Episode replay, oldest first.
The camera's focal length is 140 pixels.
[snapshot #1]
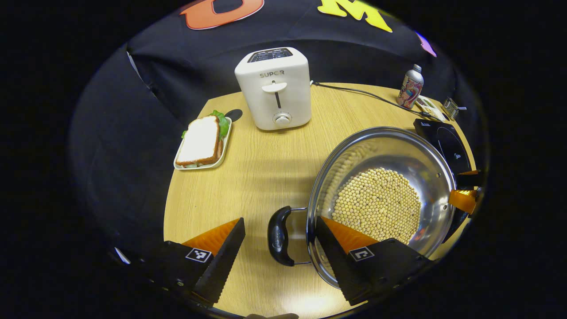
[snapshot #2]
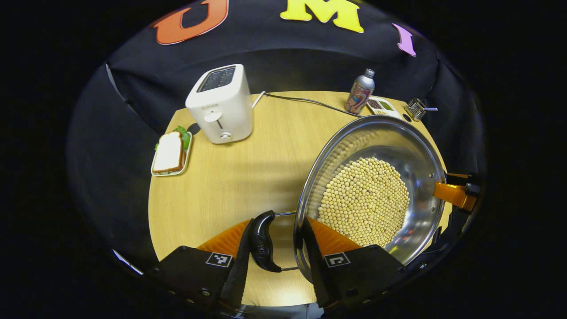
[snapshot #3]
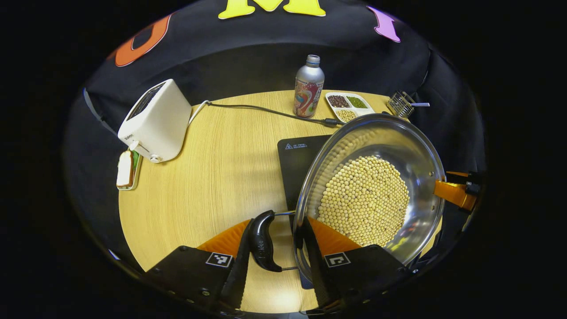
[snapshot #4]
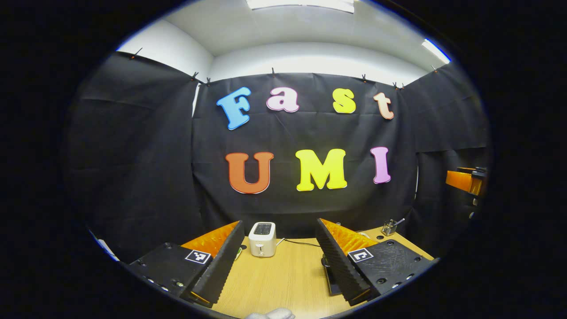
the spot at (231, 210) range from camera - 71cm
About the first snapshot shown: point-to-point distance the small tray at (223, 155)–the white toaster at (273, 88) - 17cm
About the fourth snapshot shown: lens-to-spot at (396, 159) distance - 68cm
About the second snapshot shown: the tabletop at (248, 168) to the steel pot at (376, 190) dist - 22cm
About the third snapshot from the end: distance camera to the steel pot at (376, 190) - 19cm
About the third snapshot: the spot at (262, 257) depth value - 10cm
